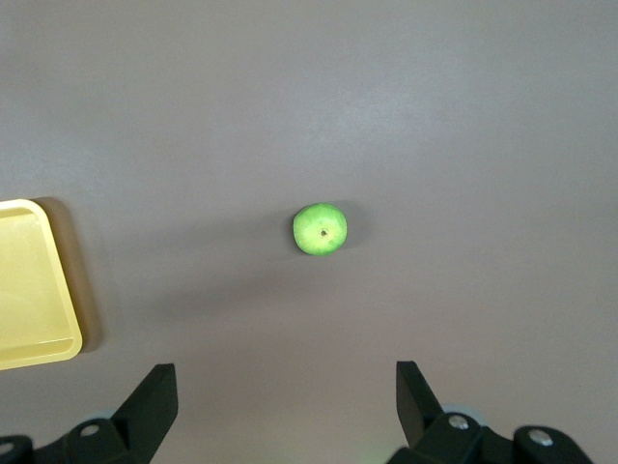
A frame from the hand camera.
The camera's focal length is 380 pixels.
Q1. Side offset from my fingertips to the green apple in cm? Tell me briefly.
A1. About 2.8 centimeters right, I think.

Q2. Determine if the end effector, advanced 46 centimeters along its pointing direction, would still be short of the green apple.
A2. no

Q3. In camera terms, does the TCP go up or down to point at the green apple? Tell me briefly.
A3. Direction: up.

